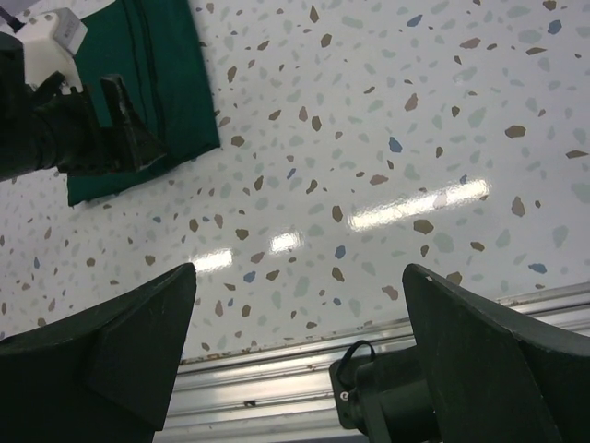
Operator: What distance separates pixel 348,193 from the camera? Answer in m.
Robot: About 0.430m.
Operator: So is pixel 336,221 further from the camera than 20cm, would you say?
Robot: yes
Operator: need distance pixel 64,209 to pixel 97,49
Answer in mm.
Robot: Roughly 272mm in a straight line.
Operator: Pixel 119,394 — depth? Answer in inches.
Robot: Roughly 3.4in.
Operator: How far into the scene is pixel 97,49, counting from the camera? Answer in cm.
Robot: It's about 59.7cm away.
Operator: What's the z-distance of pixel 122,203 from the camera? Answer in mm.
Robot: It's about 550mm away.
